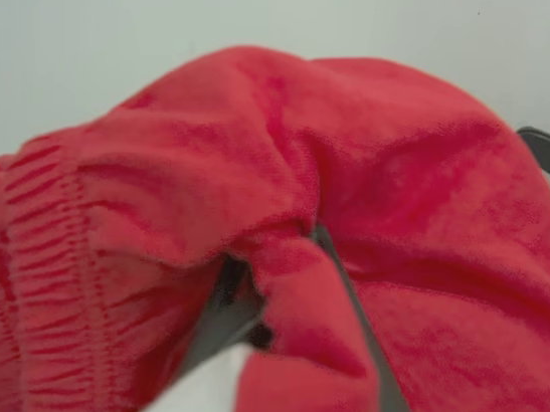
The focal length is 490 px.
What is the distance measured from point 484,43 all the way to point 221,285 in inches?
45.52

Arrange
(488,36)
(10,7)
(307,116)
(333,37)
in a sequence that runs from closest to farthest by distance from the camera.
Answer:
(307,116), (10,7), (333,37), (488,36)

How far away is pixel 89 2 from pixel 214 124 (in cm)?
58.6

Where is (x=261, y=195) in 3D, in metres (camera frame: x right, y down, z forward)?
(-0.002, -0.002, 0.081)

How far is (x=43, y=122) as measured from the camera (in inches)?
23.99

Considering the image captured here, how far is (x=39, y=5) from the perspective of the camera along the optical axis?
549mm

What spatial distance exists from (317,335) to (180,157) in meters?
0.037

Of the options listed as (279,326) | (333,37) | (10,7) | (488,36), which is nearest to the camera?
(279,326)

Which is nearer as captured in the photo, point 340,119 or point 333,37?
point 340,119

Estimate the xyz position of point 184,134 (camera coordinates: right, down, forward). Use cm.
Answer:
(-1.6, -1.2, 8.5)

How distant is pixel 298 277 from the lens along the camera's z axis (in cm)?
7.5

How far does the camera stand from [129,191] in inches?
3.33

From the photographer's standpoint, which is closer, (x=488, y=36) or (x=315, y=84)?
(x=315, y=84)

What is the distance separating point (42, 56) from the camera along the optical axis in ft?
1.886

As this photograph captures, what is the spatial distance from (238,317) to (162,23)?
63.9 cm

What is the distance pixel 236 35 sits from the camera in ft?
2.338

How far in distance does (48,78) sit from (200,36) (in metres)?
0.212

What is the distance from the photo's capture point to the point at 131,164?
0.273 feet

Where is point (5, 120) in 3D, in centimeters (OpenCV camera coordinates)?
(-32.5, -10.4, 58.2)

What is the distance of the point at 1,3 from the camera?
0.527m

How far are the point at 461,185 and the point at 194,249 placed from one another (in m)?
0.053

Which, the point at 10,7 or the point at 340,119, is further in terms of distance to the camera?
the point at 10,7

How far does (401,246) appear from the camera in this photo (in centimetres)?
9.4
